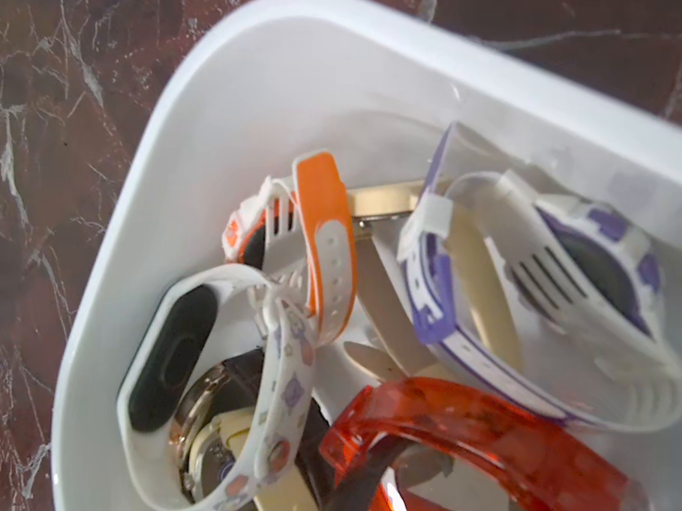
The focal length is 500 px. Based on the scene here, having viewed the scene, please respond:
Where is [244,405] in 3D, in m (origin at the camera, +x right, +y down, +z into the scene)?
(-0.032, 0.046, 0.163)

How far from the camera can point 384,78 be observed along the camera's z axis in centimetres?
11.3

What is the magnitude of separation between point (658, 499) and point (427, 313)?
6.8 cm

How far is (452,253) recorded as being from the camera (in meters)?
0.11

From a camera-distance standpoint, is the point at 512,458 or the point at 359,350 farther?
the point at 359,350

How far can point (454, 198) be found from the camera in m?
0.11

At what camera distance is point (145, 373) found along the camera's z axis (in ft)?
0.49

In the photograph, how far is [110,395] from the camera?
16.1 cm

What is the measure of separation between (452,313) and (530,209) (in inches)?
1.14

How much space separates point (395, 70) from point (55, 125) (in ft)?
0.91

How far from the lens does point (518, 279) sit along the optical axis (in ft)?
0.40

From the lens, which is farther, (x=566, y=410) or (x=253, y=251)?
(x=253, y=251)

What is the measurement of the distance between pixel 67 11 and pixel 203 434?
27.2 centimetres

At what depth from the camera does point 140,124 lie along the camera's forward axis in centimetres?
25.6

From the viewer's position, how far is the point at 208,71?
0.418ft

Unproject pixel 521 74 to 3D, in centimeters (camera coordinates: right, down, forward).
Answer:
(2.7, -2.5, 7.9)

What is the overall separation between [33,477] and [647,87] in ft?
1.15

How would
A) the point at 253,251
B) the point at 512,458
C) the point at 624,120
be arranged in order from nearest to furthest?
the point at 624,120
the point at 512,458
the point at 253,251

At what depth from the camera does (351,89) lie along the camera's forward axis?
0.417 ft

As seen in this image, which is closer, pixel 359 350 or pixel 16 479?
pixel 359 350

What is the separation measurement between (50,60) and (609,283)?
0.34m

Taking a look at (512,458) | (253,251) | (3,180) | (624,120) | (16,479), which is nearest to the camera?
(624,120)

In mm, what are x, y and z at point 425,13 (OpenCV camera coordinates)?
(26, -72, 167)
